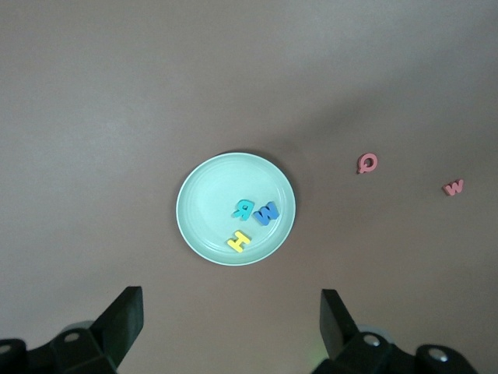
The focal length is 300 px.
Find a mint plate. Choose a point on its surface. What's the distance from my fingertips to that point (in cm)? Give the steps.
Where the fingertips would meet: at (232, 304), depth ≈ 16.4 cm
Mint plate: at (207, 202), depth ≈ 51.7 cm
Forward = object depth - fingertip depth = 51.7 - 16.4 = 35.3 cm
Right of the fingertips ≈ -6.5 cm
Down from the fingertips ≈ -4.1 cm
Total distance = √(forward² + right² + down²) = √(35.3² + (-6.5)² + (-4.1)²) = 36.1 cm
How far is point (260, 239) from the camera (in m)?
0.54
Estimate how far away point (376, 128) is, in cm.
52.5
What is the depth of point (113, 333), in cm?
11.9
